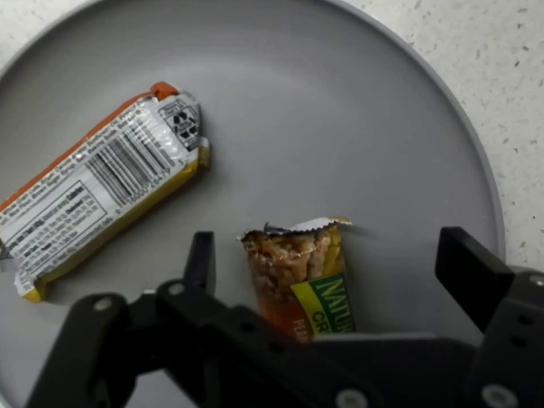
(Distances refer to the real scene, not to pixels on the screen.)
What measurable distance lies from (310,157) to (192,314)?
0.118 meters

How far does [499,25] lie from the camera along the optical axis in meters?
0.191

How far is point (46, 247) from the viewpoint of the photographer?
0.597 ft

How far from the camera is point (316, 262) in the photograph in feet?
0.585

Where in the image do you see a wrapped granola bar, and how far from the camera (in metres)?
(304,272), 0.177 metres

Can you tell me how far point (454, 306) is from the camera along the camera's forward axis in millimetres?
205

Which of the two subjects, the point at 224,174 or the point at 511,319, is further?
the point at 224,174

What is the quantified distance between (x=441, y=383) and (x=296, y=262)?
0.319 feet

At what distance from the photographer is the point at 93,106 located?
0.196m

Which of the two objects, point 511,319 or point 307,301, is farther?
point 307,301

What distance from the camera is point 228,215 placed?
0.206 m

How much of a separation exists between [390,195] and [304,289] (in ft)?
0.209

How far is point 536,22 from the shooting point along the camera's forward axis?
0.624 feet

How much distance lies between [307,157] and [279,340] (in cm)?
12.6

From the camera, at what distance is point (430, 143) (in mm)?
192

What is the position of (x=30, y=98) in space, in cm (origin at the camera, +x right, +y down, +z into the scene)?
(-11.5, -5.0, 19.0)

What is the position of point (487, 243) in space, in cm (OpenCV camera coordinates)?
(9.8, 1.8, 19.5)

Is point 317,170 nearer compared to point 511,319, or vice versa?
point 511,319
